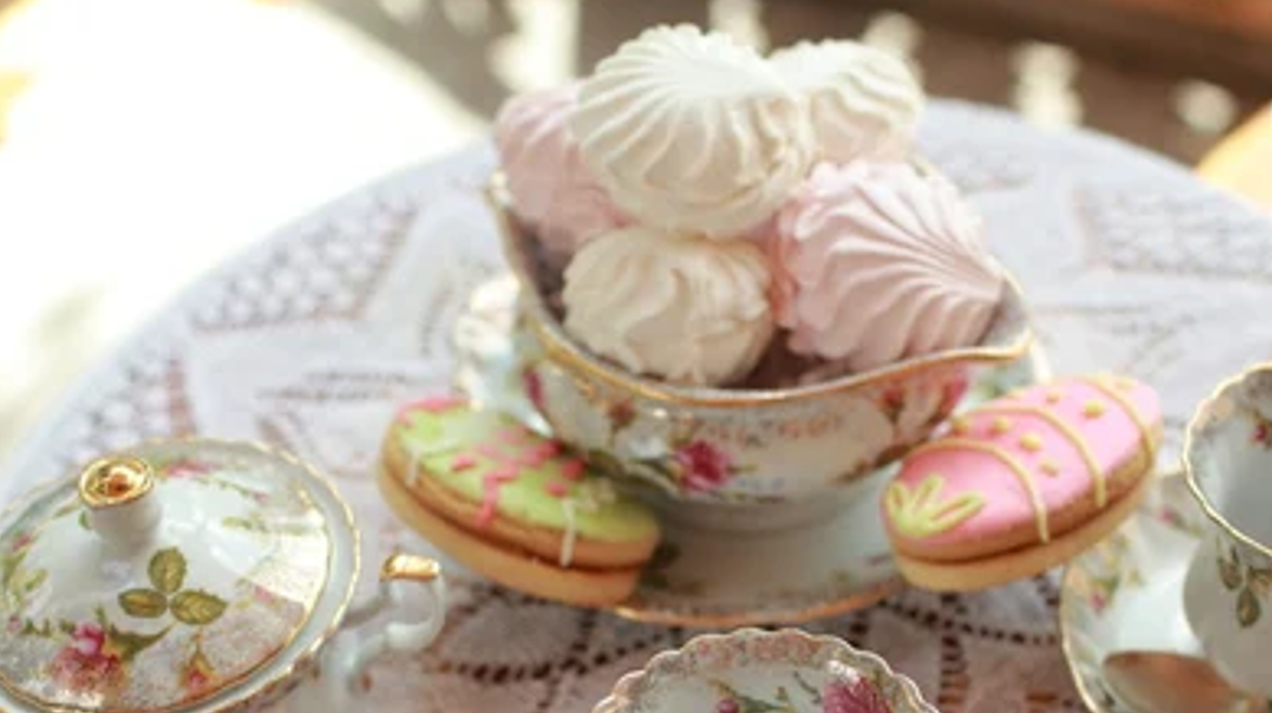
Going straight from the sugar bowl lid located at 155,580 to the white saucer located at 714,554 covers 17.6 cm.
The white saucer located at 714,554 measures 13.7 cm across.
From where the picture was taken, the sugar bowl located at 171,629 is about 68.4 cm away.
Along the camera's viewing axis, the white saucer located at 714,554 is 79.6 cm out.
